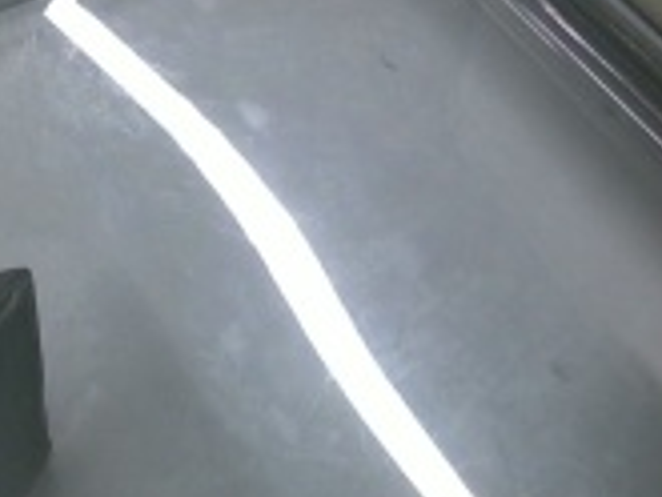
Input: is the spot at pixel (x=282, y=2) more distant from the lens than the spot at pixel (x=331, y=290)
Answer yes or no.
Output: Yes
Input: Where along the depth axis is the spot at pixel (x=387, y=346), counting from the camera (centimetres)?
Output: 11.2cm
Input: How far into the scene is the spot at pixel (x=266, y=134), counting from the camera (centimetres)?
Output: 12.8cm
